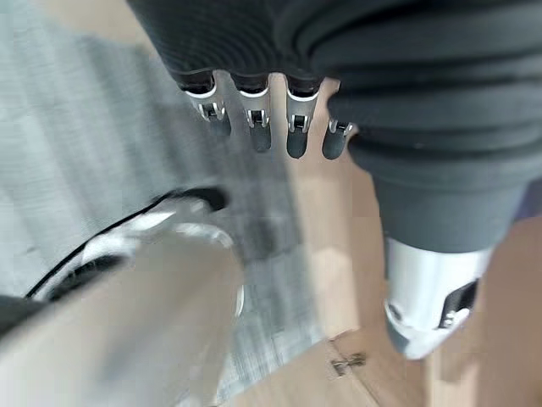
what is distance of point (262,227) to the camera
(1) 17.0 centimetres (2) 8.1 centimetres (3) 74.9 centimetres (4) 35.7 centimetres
(3)
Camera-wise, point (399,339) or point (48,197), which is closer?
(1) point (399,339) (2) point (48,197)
(1)
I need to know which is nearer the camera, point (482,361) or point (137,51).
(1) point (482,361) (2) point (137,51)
(1)
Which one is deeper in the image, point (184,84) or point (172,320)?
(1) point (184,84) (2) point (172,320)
(2)
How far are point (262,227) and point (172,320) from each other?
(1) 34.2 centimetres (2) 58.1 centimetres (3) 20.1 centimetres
(2)
